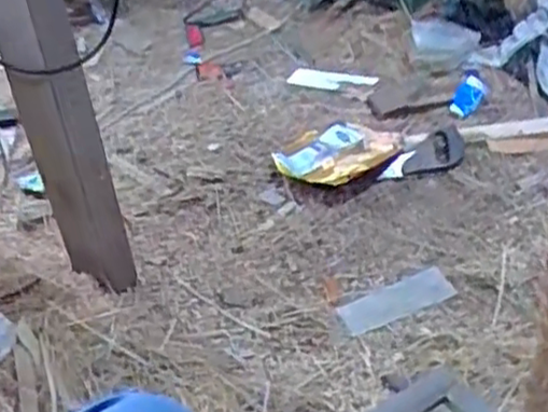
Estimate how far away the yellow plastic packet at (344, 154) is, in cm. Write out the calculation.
Edges: (278, 171), (400, 134)
Actual size ≈ 28.5 cm
Size in the image = √((400 - 278)² + (171 - 134)²) = 127 px
Focal length ≈ 750 px
Depth = focal length × actual size / size in the image = 750 × 28.5 / 127 = 168.3 cm
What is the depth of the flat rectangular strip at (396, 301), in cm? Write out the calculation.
Edges: (341, 322), (447, 279)
Actual size ≈ 19.8 cm
Size in the image = √((447 - 341)² + (322 - 279)²) = 114 px
Depth = focal length × actual size / size in the image = 750 × 19.8 / 114 = 130.3 cm
